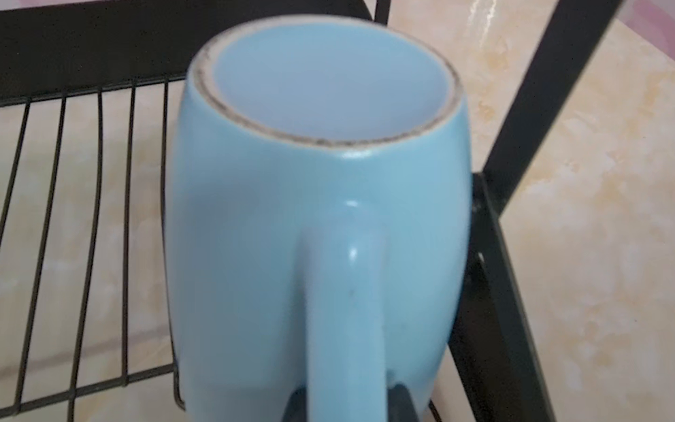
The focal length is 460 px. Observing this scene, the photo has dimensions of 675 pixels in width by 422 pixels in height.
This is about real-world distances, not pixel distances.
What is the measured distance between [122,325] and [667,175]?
293 mm

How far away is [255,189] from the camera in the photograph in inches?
3.16

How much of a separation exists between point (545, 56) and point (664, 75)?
0.958ft

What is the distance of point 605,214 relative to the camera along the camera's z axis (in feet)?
0.806

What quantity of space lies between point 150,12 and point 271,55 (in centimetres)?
15.9

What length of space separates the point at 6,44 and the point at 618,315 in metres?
0.313

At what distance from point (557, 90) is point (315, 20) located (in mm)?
55

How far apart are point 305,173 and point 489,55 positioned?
0.275 metres

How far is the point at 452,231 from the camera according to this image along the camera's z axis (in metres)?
0.095

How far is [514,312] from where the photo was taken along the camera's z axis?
120 mm

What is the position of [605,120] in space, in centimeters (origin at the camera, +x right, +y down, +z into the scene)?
(16.9, -5.4, 28.1)

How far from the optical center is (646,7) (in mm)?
375

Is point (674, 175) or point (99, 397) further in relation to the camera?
point (674, 175)

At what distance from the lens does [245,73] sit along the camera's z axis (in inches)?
3.52

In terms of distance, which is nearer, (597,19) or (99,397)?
(597,19)

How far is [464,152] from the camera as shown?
0.093m

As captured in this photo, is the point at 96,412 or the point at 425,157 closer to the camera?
the point at 425,157

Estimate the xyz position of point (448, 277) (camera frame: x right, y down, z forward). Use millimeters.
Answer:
(24, 13, 98)

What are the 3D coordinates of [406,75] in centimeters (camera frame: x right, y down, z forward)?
(1.5, -2.7, 9.5)

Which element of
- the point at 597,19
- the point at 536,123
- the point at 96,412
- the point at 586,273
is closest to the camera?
the point at 597,19

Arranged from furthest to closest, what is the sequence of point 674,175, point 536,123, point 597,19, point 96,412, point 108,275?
point 674,175, point 108,275, point 96,412, point 536,123, point 597,19

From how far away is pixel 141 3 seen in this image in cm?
21.4

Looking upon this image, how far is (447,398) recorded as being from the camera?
19.6 cm
